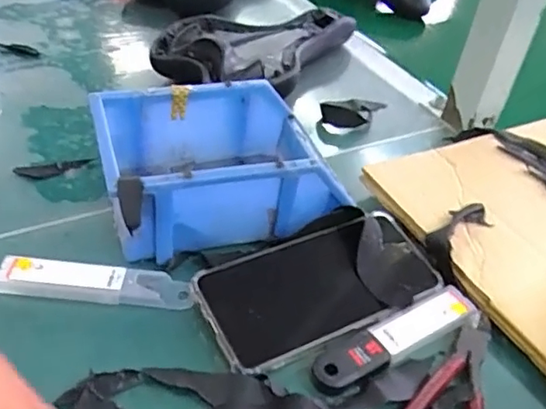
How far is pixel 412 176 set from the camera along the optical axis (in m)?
0.49

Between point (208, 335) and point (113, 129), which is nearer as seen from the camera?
point (208, 335)

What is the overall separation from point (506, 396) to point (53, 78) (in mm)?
513

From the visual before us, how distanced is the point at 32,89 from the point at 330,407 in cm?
43.5

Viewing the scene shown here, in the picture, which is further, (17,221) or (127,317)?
(17,221)

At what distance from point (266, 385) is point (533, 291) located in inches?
8.17

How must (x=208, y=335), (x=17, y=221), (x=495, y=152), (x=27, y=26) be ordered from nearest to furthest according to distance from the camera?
(x=208, y=335) → (x=17, y=221) → (x=495, y=152) → (x=27, y=26)

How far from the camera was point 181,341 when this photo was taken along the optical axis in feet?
1.26

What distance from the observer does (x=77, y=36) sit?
0.66 m

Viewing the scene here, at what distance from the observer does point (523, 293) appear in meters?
0.41

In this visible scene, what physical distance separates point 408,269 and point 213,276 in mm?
140

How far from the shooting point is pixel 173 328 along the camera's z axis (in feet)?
1.26

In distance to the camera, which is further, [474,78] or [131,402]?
[474,78]

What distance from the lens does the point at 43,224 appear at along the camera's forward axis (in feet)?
1.43

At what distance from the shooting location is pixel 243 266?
40.2 centimetres

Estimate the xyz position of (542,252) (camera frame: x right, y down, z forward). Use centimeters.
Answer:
(20.8, 3.7, 45.2)

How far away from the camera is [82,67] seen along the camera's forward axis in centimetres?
62.2

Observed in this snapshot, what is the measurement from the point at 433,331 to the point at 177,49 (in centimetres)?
37.1

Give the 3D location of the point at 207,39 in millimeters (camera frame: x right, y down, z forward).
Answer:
(-66, -166, 590)

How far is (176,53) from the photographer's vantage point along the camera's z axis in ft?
1.93

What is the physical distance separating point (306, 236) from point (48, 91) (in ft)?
1.07

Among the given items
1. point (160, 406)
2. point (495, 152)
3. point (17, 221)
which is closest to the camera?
point (160, 406)

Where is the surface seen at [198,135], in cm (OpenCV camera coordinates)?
(-6.2, -5.8, 49.1)
